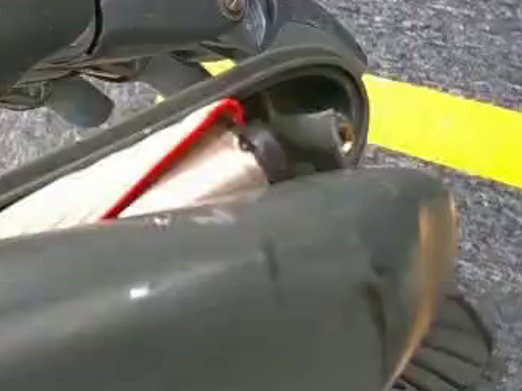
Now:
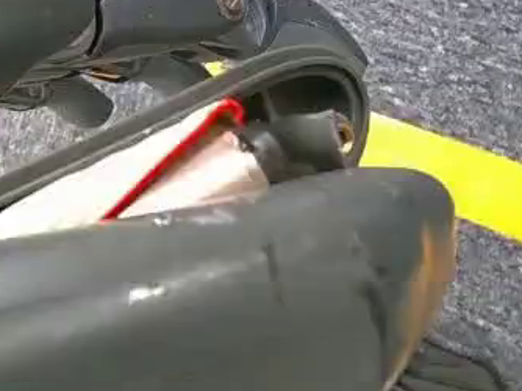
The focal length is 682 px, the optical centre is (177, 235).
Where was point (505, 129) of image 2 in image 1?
[460, 69]
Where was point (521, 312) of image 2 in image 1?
[488, 245]
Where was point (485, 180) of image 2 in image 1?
[445, 121]
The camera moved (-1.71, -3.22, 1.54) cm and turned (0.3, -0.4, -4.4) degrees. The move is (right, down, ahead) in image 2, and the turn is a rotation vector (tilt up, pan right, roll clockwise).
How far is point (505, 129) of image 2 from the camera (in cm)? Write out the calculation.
Match in image 1: (460, 69)
Lens distortion: small
With the camera's turn undone = (460, 69) rotated by (-0.3, 0.4, 4.4) degrees = (477, 95)
Parallax in y = 95 − 129 = -34 px
Pixels from centre = 95 − 235 = -140 px
Depth = (focal length × move down − pixels from centre × move ahead) / parallax = (682 × (-3.22) − (-140) × 1.54) / (-34) = (-2196.04 − (-215.6)) / (-34) = -1980.44 / (-34) = 58.2 cm
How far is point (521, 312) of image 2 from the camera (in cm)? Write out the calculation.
Match in image 1: (488, 245)
Lens distortion: small
With the camera's turn undone = (488, 245) rotated by (-0.3, 0.4, 4.4) degrees = (492, 273)
Parallax in y = 273 − 312 = -39 px
Pixels from centre = 273 − 235 = 38 px
Depth = (focal length × move down − pixels from centre × move ahead) / parallax = (682 × (-3.22) − 38 × 1.54) / (-39) = (-2196.04 − 58.52) / (-39) = -2254.56 / (-39) = 57.8 cm
